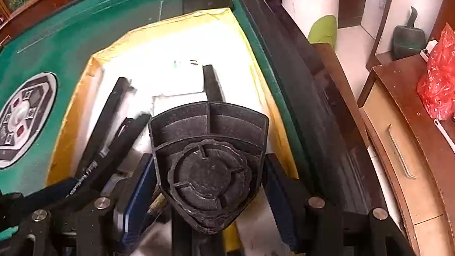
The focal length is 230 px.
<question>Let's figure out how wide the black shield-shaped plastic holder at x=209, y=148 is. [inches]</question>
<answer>About 2.1 inches.</answer>
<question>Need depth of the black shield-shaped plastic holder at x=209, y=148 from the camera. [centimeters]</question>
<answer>Looks like 11.2 centimeters.</answer>
